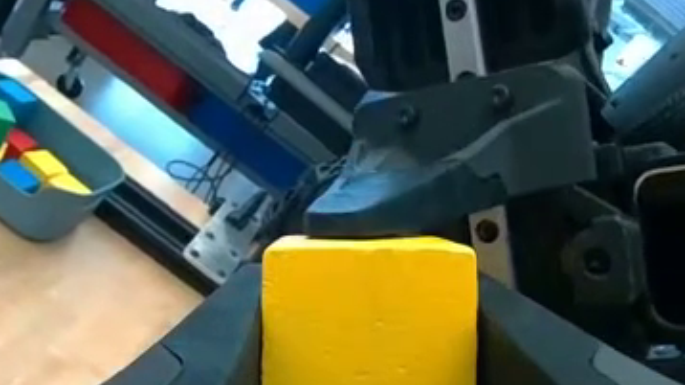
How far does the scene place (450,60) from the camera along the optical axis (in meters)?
0.17

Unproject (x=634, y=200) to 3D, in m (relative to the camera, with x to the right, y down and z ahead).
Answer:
(0.078, 0.002, 0.173)

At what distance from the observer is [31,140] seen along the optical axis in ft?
1.69

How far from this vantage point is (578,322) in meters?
0.17

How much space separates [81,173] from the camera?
529 millimetres

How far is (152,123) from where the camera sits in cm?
256.2

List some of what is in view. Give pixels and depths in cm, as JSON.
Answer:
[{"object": "yellow block", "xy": [370, 349], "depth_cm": 8.6}]

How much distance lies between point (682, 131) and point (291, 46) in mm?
910

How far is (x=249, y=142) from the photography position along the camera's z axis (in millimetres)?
2093

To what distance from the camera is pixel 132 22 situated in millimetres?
2143

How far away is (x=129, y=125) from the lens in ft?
8.59

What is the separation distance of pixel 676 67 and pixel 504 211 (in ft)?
0.33

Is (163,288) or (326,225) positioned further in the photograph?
(163,288)

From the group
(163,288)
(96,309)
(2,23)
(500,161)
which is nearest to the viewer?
(500,161)

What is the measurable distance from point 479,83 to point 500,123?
15 mm

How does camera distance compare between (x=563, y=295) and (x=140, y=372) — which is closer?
(x=140, y=372)

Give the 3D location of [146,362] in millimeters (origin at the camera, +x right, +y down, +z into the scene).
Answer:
(-22, 19, 69)

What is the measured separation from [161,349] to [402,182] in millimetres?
63
